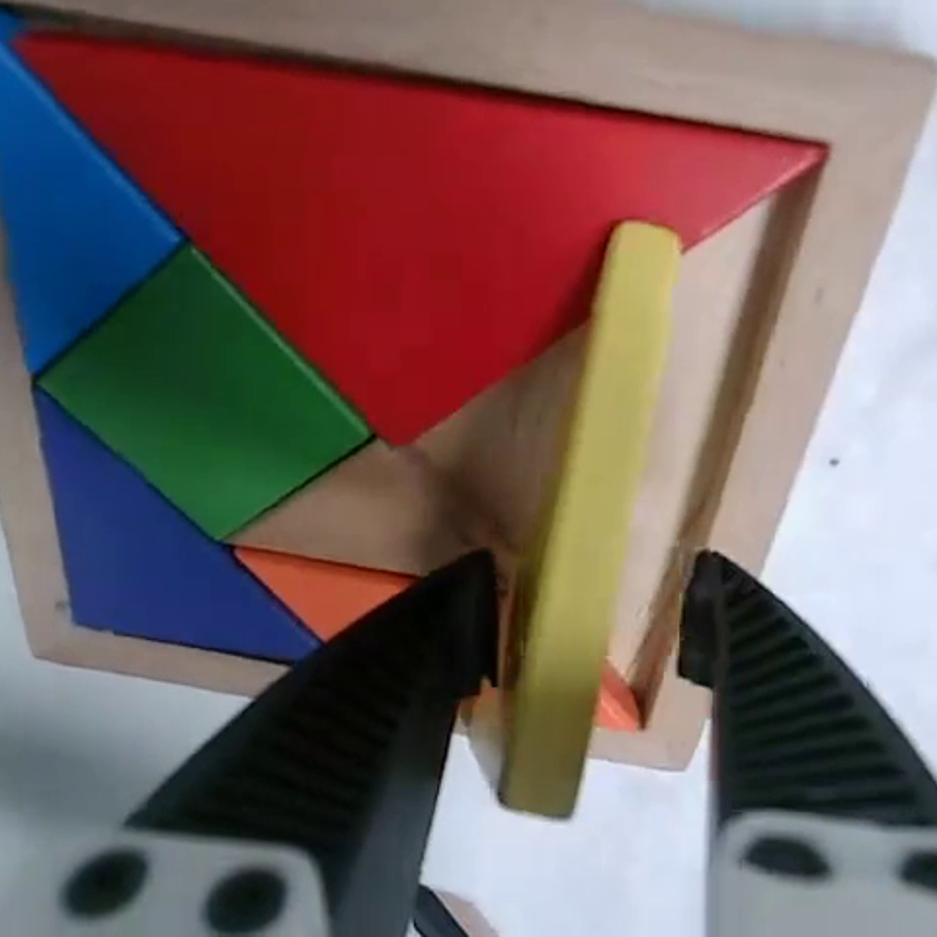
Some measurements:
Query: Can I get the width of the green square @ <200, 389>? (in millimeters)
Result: 34
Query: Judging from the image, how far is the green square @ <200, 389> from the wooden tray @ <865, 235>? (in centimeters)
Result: 9.0
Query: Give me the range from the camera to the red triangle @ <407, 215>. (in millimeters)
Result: 108
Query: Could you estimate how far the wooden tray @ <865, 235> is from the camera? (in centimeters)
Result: 10.7
